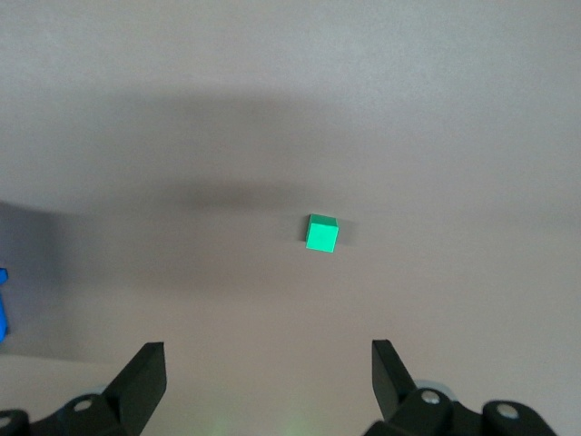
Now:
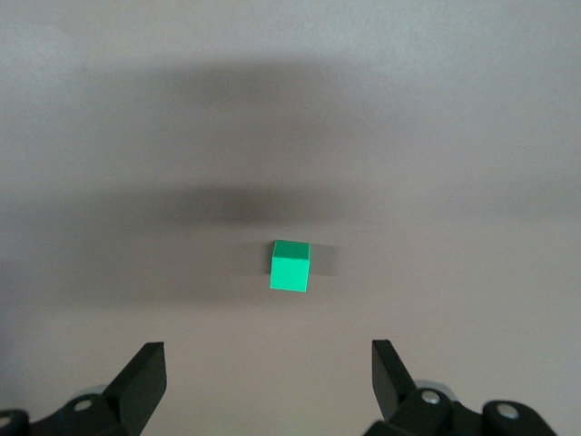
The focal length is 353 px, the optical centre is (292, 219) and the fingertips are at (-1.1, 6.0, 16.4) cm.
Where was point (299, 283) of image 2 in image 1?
[328, 245]
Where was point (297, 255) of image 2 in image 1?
[329, 223]
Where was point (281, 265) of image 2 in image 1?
[317, 230]
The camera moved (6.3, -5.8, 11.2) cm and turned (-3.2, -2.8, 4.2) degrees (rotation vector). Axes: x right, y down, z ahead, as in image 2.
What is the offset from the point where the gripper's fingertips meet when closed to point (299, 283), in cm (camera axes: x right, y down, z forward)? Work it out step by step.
In image 1: (328, 245)
Lens distortion: small
With the camera's turn undone = (328, 245) rotated by (3.2, 2.8, -4.2) degrees = (347, 222)
Disparity in y = 222 - 283 = -61 px
Pixels from centre = 222 - 219 = 3 px
Depth = (focal length × move down - pixels from centre × move ahead) / disparity = (353 × (-5.8) - 3 × 11.2) / (-61) = (-2047.4 - 33.6) / (-61) = -2081 / (-61) = 34.1 cm
Right of the camera = (x - centre x) × depth / focal length = (299 - 292) × 34.1 / 353 = 0.7 cm
Down from the camera = (y - centre y) × depth / focal length = (283 - 219) × 34.1 / 353 = 6.2 cm
Offset = (right, down, depth) - fingertips = (0.7, 6.2, 34.1) - (-1.1, 6.0, 16.4) = (1.8, 0.2, 17.7) cm
Between the fingers? no
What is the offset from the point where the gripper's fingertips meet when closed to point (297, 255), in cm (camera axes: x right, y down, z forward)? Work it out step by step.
In image 1: (329, 223)
Lens distortion: small
With the camera's turn undone = (329, 223) rotated by (3.2, 2.8, -4.2) degrees = (346, 200)
Disparity in y = 200 - 255 = -55 px
Pixels from centre = 200 - 219 = -19 px
Depth = (focal length × move down - pixels from centre × move ahead) / disparity = (353 × (-5.8) - (-19) × 11.2) / (-55) = (-2047.4 - (-212.8)) / (-55) = -1834.6 / (-55) = 33.4 cm
Right of the camera = (x - centre x) × depth / focal length = (297 - 292) × 33.4 / 353 = 0.5 cm
Down from the camera = (y - centre y) × depth / focal length = (255 - 219) × 33.4 / 353 = 3.4 cm
Offset = (right, down, depth) - fingertips = (0.5, 3.4, 33.4) - (-1.1, 6.0, 16.4) = (1.6, -2.6, 17.0) cm
Between the fingers? no
